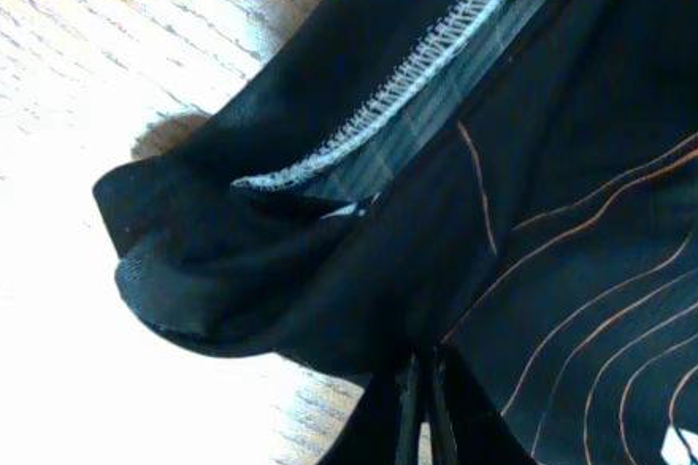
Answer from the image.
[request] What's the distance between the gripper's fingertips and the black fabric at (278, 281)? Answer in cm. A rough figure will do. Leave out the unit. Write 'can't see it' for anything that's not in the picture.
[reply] 3
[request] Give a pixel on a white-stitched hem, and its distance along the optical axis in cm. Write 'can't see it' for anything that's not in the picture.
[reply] (437, 35), 8 cm
